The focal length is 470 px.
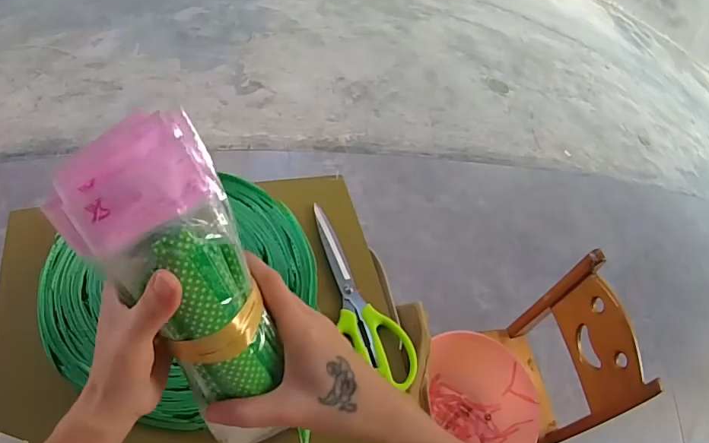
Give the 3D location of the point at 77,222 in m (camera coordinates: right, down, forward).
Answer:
(-0.130, -0.002, 0.193)

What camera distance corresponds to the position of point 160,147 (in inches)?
8.35

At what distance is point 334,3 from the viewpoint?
2.070 m

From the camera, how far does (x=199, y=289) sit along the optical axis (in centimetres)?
22.8

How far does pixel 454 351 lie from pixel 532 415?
16.9 cm

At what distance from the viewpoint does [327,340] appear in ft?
0.913

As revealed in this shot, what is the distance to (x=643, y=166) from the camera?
1963mm

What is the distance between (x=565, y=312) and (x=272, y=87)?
122.7 cm

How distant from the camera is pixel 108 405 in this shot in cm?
22.3

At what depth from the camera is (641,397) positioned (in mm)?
560

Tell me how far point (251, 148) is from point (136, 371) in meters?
1.161

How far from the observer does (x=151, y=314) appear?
0.700 feet

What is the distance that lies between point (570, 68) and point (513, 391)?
223.2cm

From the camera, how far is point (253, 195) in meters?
0.509

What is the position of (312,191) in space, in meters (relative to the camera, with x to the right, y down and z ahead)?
(-0.053, -0.038, 0.597)

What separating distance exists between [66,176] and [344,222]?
40.5 centimetres

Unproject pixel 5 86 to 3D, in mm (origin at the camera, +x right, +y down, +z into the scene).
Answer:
(-1235, -557, 1325)
